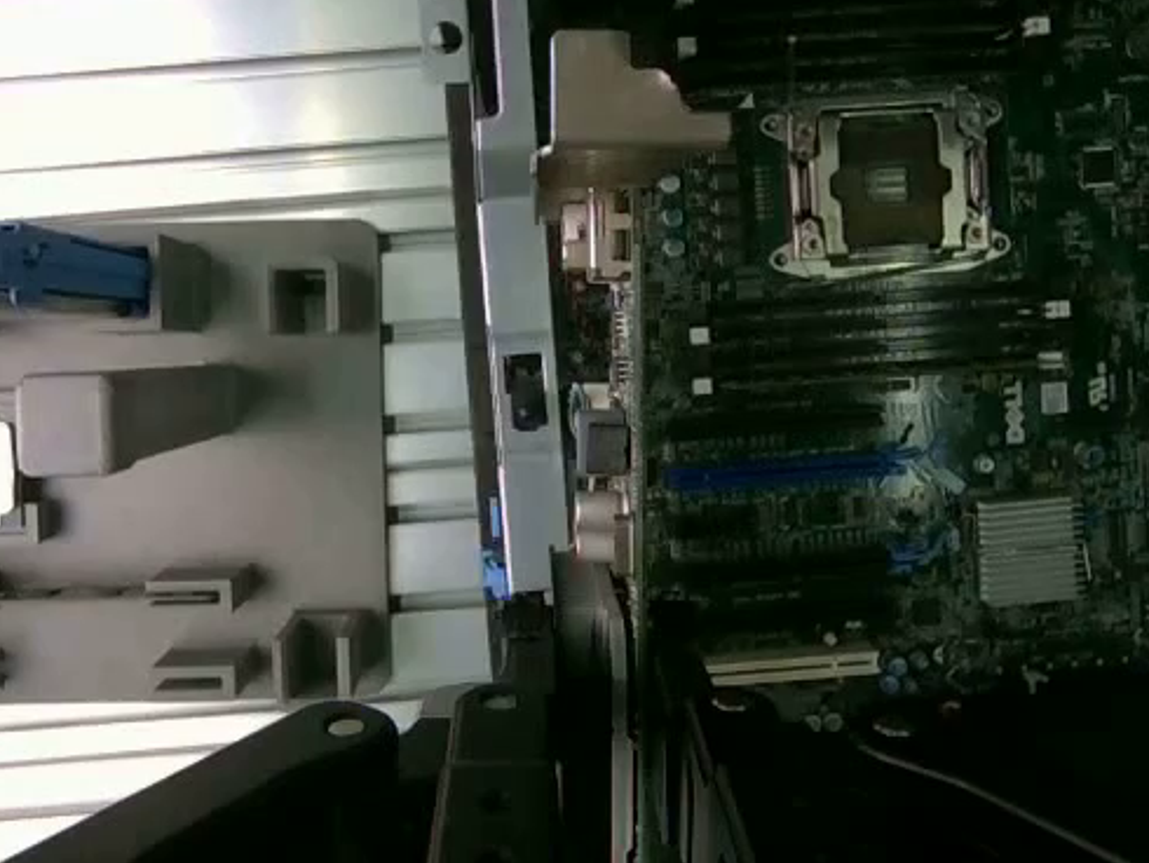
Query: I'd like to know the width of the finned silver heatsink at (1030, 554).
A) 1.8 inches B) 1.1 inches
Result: A)
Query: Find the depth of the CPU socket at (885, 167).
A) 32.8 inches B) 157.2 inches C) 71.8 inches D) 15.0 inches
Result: D)
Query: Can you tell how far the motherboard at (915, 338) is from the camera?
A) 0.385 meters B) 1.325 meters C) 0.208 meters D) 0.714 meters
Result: A)
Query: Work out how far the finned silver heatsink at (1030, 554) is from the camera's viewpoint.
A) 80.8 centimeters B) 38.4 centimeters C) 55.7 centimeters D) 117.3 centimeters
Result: B)
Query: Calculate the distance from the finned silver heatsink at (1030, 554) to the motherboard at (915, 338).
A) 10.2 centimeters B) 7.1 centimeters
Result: A)
